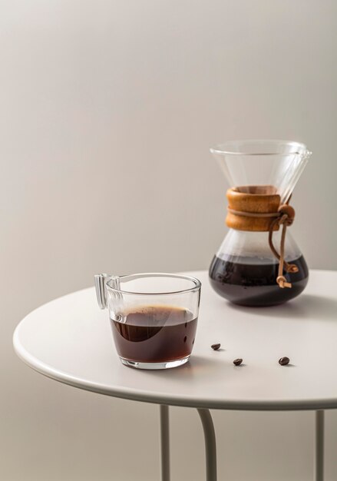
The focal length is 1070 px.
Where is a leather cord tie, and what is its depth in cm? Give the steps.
Pixel: (275, 224)
Opposite edges: (269, 212), (291, 286)
Span in the image = sqrt((291 - 269)^2 + (286 - 212)^2) = 77 px
Real span ≈ 9.7 cm
Distance = focal length * real span / span in the image = 1070 * 9.7 / 77 = 134.8 cm
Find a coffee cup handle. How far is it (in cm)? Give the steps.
Pixel: (101, 289)
Opposite edges: (100, 273), (102, 308)
Span in the image = sqrt((102 - 100)^2 + (308 - 273)^2) = 35 px
Real span ≈ 3.8 cm
Distance = focal length * real span / span in the image = 1070 * 3.8 / 35 = 116.2 cm
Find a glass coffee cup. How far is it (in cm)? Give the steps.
Pixel: (151, 316)
Opposite edges: (104, 273), (189, 358)
Span in the image = sqrt((189 - 104)^2 + (358 - 273)^2) = 120 px
Real span ≈ 12.7 cm
Distance = focal length * real span / span in the image = 1070 * 12.7 / 120 = 113.2 cm
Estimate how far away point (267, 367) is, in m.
1.137
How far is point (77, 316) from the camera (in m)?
1.325
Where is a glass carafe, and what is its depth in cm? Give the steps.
Pixel: (260, 223)
Opposite edges: (257, 304), (262, 140)
Span in the image = sqrt((262 - 257)^2 + (304 - 140)^2) = 164 px
Real span ≈ 20.5 cm
Distance = focal length * real span / span in the image = 1070 * 20.5 / 164 = 133.8 cm
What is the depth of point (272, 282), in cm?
131.6
